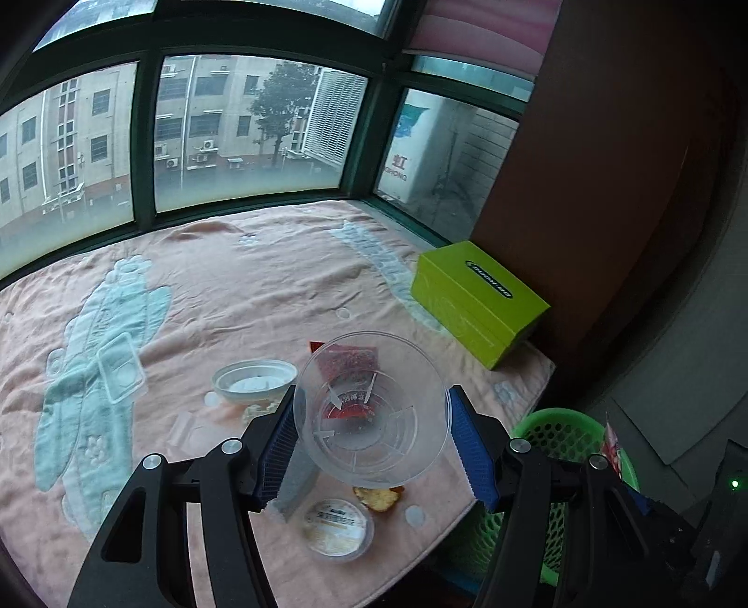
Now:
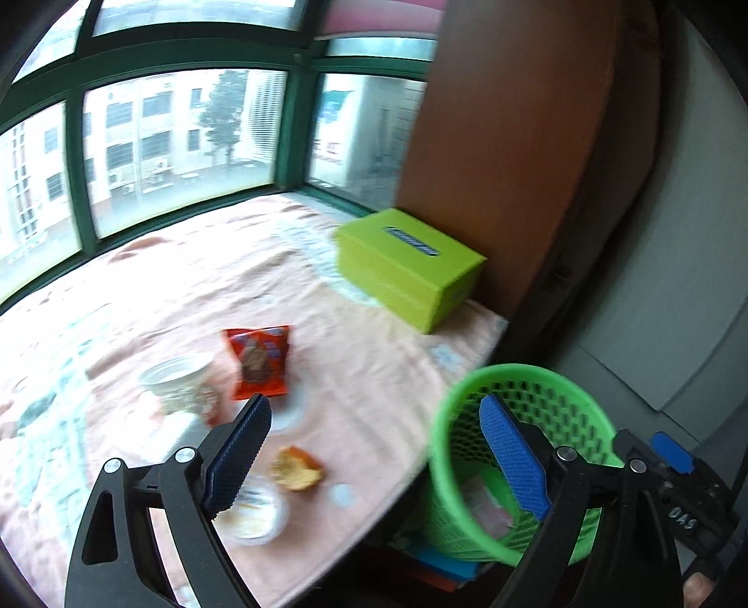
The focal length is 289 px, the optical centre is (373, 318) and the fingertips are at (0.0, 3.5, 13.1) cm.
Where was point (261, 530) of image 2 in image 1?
[345, 549]
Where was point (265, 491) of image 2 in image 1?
[350, 511]
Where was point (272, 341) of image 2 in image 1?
[361, 361]
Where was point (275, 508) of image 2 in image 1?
[360, 528]
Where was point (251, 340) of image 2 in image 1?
[339, 358]
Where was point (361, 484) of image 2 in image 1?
[432, 507]
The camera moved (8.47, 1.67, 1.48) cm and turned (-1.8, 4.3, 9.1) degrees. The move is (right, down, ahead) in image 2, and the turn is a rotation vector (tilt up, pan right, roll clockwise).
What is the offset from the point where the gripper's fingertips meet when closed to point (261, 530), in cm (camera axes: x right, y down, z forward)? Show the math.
In image 1: (345, 549)
Lens distortion: too large to triangulate
Depth ~ 18.0 cm
Right of the camera ~ -9.4 cm
Down from the camera ~ 17.8 cm
From the fingertips = (right, down, depth) - fingertips = (-9.4, 17.8, 18.0) - (0.0, 3.5, 13.1) = (-9.4, 14.3, 4.9) cm
Between the fingers? no
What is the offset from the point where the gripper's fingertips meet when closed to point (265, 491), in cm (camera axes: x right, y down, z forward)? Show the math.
In image 1: (350, 511)
Lens distortion: too large to triangulate
Depth ~ 20.5 cm
Right of the camera ~ -9.4 cm
Down from the camera ~ 15.1 cm
From the fingertips = (right, down, depth) - fingertips = (-9.4, 15.1, 20.5) - (0.0, 3.5, 13.1) = (-9.4, 11.6, 7.4) cm
Between the fingers? no
